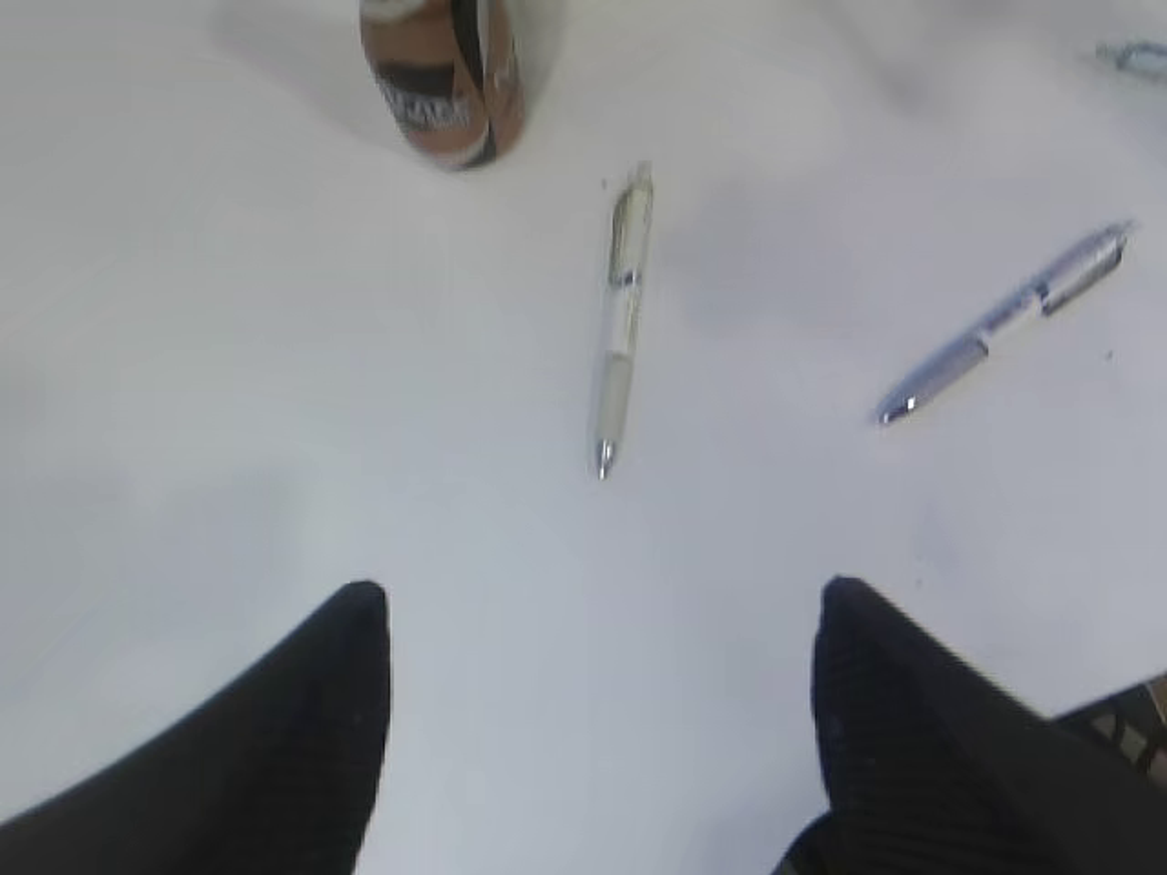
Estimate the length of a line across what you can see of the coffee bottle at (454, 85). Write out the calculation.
Real size: about 6.1 cm
Endpoints: (378, 85), (522, 85)
Apparent size = 522 - 378 = 144 px
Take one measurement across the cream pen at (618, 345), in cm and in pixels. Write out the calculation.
Real size: about 14.4 cm
Endpoints: (605, 479), (636, 167)
Apparent size = sqrt((636 - 605)^2 + (479 - 167)^2) = 314 px
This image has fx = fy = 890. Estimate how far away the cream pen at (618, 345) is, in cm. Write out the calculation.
Distance from the camera = focal length * real size / apparent size = 890 * 14.4 / 314 = 40.8 cm
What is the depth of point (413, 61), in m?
0.328
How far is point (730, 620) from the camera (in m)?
0.370
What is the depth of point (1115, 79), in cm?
41.5
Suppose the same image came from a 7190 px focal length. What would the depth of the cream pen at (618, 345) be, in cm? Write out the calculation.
Distance from the camera = focal length * real size / apparent size = 7190 * 14.4 / 314 = 329.7 cm
